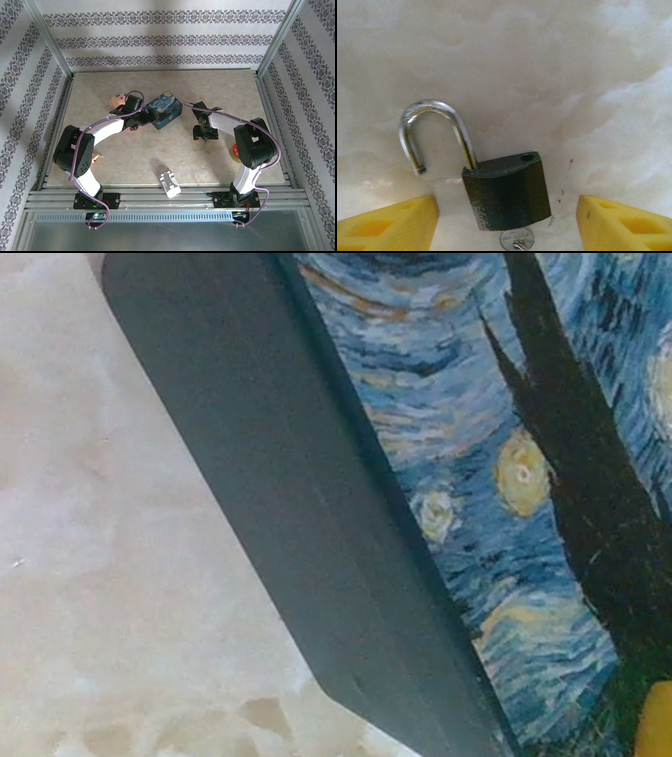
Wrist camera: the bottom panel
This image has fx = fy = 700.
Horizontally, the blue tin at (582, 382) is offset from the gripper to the right.
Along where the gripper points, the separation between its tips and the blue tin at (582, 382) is 1 in.
